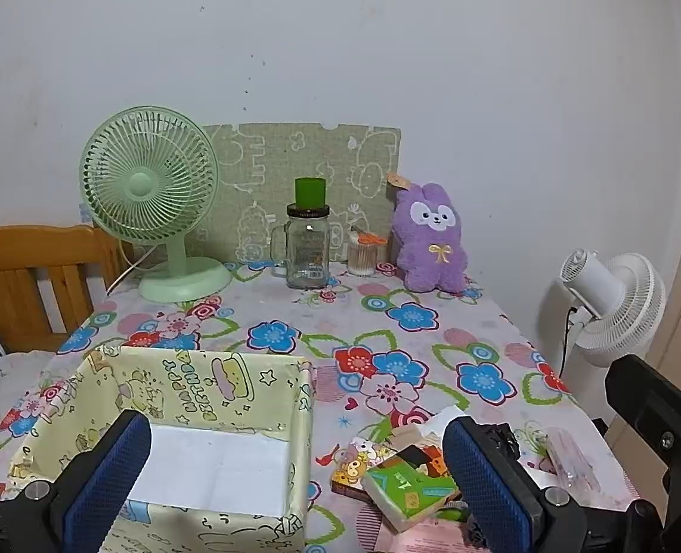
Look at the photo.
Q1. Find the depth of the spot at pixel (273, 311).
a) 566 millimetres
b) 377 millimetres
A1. a

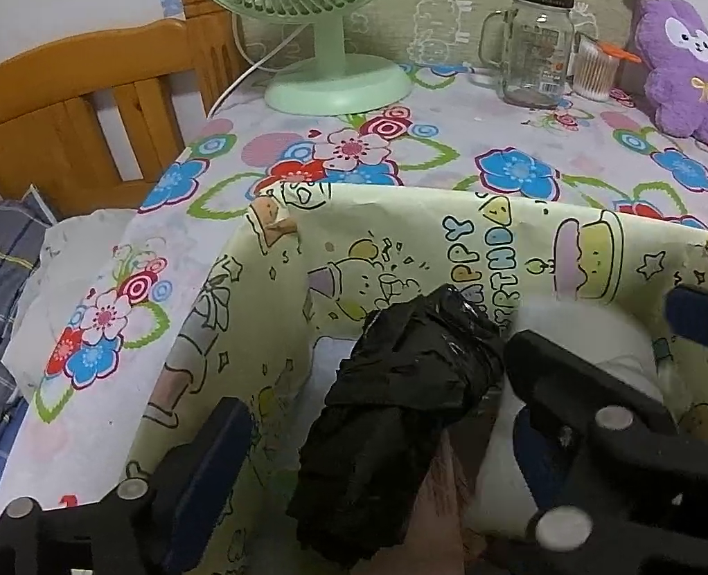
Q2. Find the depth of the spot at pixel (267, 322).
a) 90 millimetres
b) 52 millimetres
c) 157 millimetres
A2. c

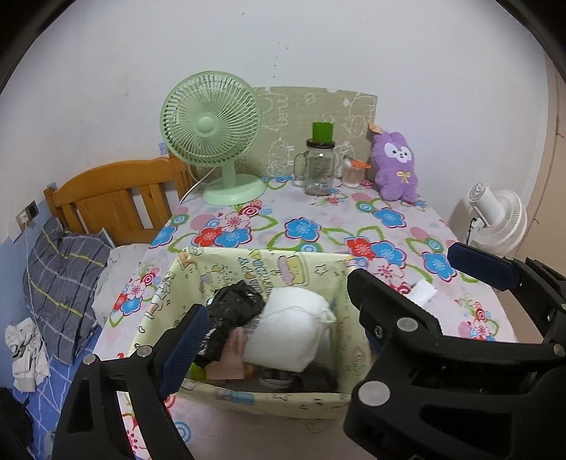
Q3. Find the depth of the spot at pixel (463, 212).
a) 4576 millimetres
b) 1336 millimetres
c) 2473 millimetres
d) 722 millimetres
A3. d

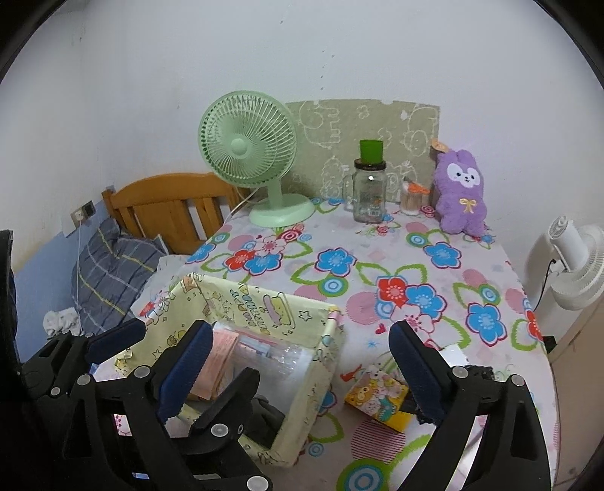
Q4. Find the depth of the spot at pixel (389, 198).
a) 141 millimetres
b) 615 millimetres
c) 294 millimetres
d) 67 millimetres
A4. b

